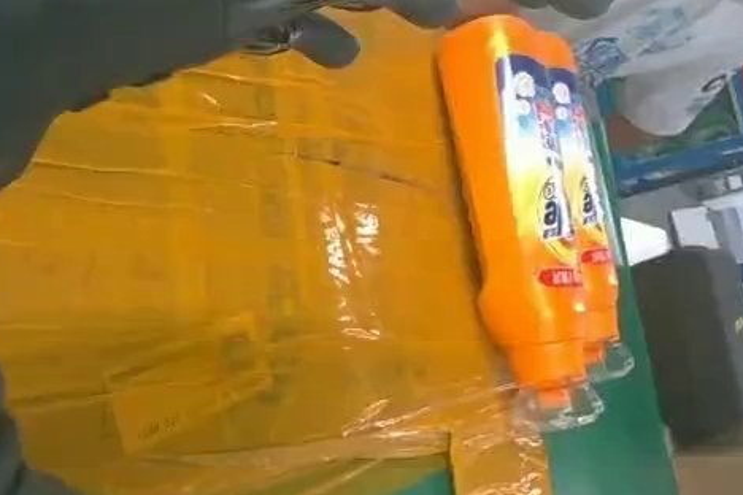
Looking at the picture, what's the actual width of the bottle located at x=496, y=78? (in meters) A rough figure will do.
Approximately 0.07 metres.
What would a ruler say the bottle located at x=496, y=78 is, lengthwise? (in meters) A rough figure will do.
Approximately 0.30 metres.
